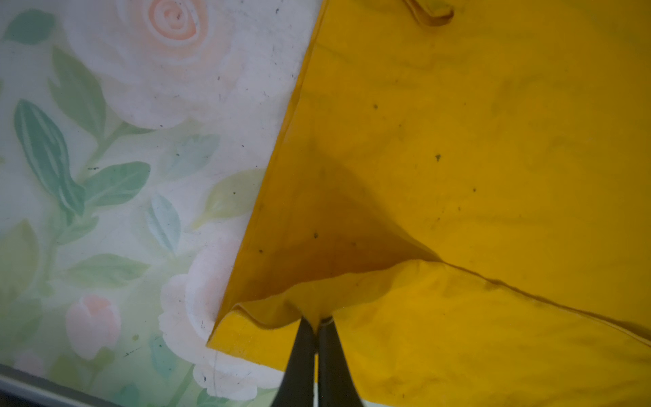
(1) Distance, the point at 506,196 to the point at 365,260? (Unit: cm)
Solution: That's roughly 11.4 centimetres.
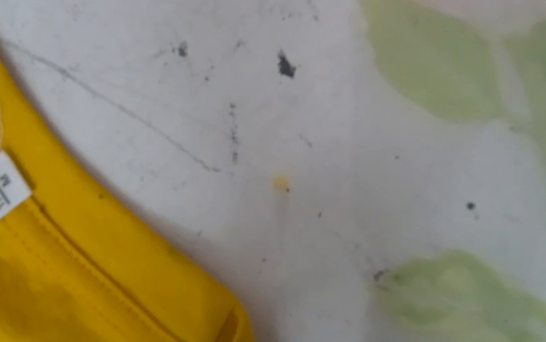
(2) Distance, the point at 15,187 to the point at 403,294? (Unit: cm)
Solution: That's roughly 10.2 centimetres.
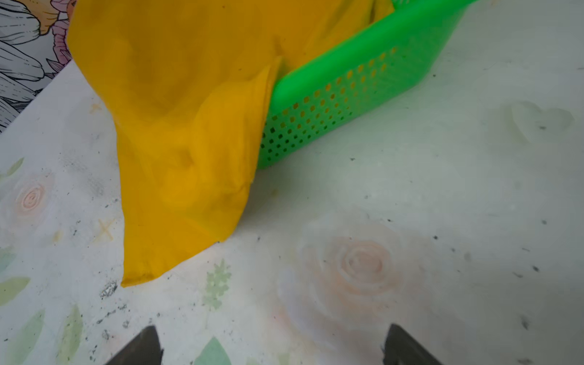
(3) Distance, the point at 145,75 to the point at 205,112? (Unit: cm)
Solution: That's roughly 7.8 centimetres.
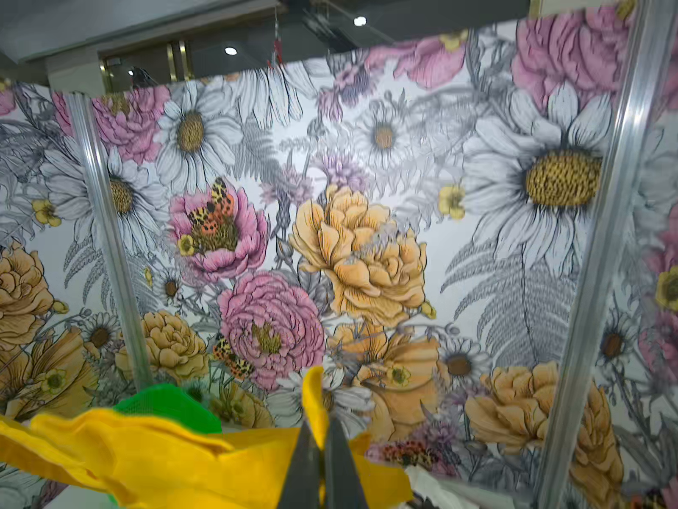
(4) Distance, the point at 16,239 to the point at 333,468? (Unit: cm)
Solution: That's roughly 94.9 centimetres.
